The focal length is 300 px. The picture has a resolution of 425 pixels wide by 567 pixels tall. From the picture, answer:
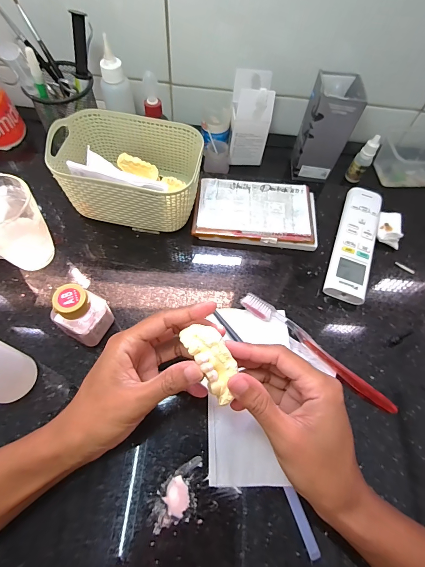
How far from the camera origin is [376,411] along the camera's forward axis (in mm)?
309

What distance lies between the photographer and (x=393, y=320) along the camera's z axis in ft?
1.194

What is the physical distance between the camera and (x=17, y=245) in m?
0.325

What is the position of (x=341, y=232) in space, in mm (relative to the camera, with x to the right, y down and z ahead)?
(169, -66, 399)

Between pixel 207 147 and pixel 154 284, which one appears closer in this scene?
pixel 154 284

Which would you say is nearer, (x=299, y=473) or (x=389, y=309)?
(x=299, y=473)

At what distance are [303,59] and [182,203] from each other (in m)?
0.481

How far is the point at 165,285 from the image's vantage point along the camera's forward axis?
0.365 meters

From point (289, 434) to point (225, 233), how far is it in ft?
0.806

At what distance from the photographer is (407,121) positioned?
514mm

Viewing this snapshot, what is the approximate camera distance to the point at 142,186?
12.59 inches

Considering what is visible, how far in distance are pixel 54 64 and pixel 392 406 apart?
593 millimetres

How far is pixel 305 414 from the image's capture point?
0.733 feet

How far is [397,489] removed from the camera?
0.920ft

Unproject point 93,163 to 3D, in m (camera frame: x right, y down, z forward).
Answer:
(-0.132, -0.133, 0.338)

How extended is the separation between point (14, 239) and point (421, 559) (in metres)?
0.428

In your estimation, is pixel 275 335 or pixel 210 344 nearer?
pixel 210 344

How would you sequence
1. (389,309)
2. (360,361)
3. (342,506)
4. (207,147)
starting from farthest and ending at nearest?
(207,147), (389,309), (360,361), (342,506)

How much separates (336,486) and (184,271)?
10.13 inches

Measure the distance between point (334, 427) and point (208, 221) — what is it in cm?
26.5

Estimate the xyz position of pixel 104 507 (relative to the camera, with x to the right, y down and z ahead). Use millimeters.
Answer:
(-92, 190, 260)

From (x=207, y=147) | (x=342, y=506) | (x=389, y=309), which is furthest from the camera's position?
(x=207, y=147)

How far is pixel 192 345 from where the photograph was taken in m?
0.236
